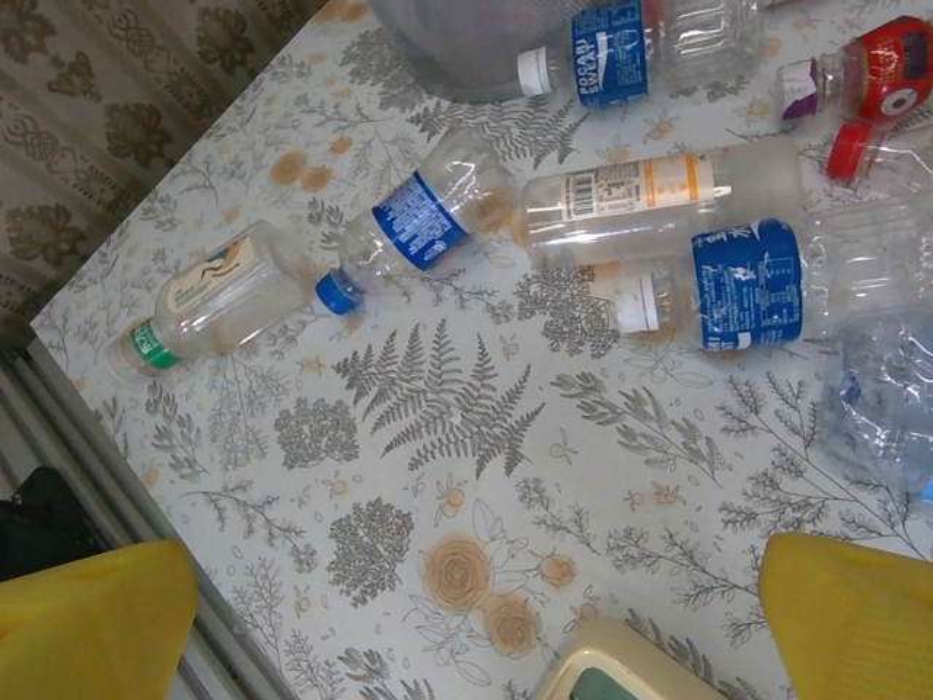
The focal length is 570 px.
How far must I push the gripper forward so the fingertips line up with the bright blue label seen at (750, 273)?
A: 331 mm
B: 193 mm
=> B: 193 mm
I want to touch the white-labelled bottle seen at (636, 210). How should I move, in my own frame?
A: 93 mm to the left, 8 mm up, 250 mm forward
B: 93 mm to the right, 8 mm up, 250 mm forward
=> B: 93 mm to the right, 8 mm up, 250 mm forward
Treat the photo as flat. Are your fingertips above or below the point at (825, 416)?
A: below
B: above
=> A: below
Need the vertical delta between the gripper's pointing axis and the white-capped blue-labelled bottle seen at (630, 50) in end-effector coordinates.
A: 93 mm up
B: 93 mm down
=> A: 93 mm up
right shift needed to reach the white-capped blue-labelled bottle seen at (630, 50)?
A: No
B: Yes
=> B: Yes
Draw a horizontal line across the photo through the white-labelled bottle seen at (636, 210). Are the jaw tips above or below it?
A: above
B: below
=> B: below
